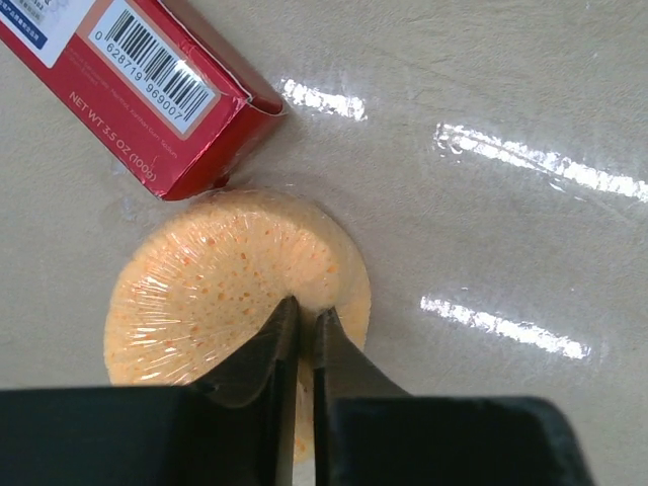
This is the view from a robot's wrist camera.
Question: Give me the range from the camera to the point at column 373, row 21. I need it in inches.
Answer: 5.9 in

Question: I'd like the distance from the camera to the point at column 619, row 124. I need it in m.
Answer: 0.143 m

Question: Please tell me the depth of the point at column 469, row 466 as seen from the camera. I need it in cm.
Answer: 2.9 cm

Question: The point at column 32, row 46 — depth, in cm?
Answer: 12.9 cm

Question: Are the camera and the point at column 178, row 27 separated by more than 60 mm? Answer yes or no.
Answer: Yes

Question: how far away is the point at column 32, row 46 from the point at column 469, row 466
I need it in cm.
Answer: 16.9 cm

